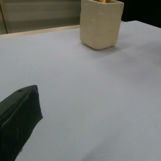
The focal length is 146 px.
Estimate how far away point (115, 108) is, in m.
0.209
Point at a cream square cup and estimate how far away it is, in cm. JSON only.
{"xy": [102, 23], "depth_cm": 32.1}
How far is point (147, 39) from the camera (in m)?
0.479
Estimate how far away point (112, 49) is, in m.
0.385
